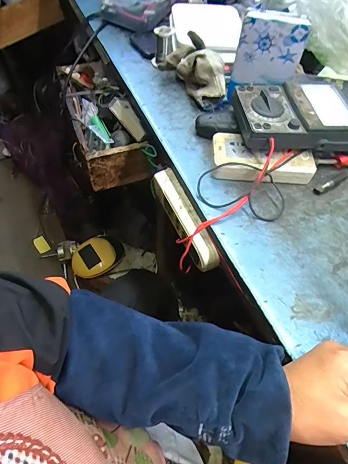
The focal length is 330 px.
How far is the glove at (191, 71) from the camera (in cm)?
56.8
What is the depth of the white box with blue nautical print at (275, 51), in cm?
50.2
